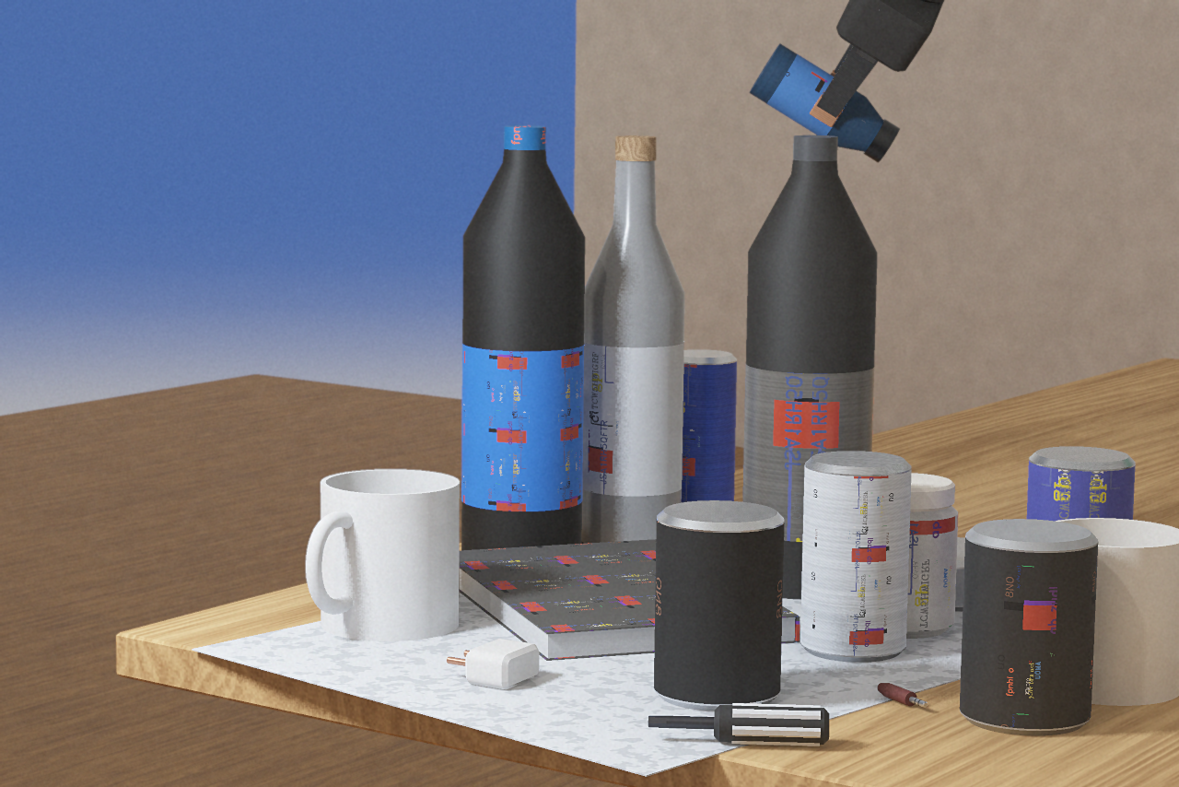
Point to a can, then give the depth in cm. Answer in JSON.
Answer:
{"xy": [718, 604], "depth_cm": 151.6}

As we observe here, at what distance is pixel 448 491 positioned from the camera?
1.69 metres

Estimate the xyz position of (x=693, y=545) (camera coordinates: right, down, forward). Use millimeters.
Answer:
(59, 86, 1515)

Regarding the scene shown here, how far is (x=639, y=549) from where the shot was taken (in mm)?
1881

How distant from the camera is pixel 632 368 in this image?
6.385ft

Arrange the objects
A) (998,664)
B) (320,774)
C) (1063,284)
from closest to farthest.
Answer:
(998,664), (320,774), (1063,284)

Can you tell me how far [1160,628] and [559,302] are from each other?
1.728ft

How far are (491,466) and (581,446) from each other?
0.07 metres

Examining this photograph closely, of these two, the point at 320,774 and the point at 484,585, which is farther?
the point at 320,774

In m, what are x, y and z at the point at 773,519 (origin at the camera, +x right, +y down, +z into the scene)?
(0.105, 0.072, 1.529)

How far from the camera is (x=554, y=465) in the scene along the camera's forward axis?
6.250ft

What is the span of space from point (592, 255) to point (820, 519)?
18.621 ft

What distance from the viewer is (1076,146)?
19.369 feet

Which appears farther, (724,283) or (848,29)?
(724,283)

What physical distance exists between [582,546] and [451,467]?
4.66m

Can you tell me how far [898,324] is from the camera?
251.48 inches

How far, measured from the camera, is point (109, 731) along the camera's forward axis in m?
4.20

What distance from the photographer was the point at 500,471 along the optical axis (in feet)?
6.24
